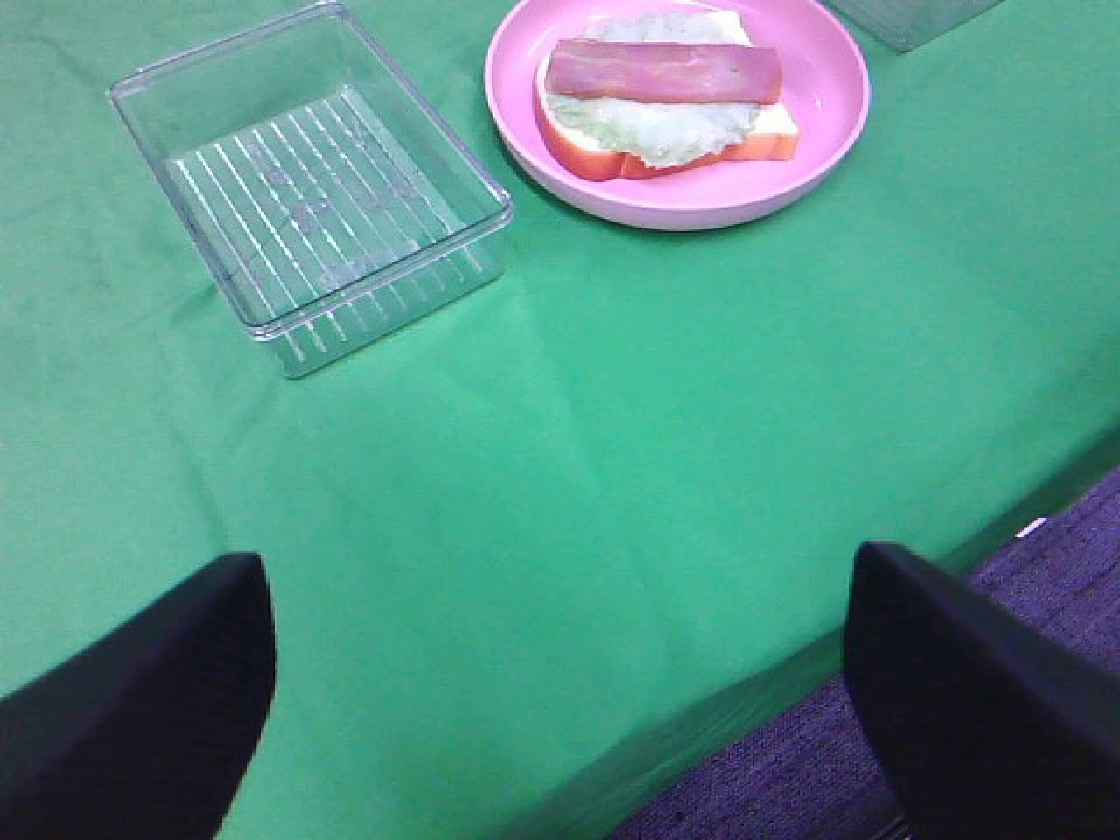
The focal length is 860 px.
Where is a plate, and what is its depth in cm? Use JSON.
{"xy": [826, 88], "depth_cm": 49.5}
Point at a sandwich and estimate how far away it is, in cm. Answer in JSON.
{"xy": [655, 95], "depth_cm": 46.8}
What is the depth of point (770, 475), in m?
0.384
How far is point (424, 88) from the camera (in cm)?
51.6
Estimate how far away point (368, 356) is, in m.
0.416
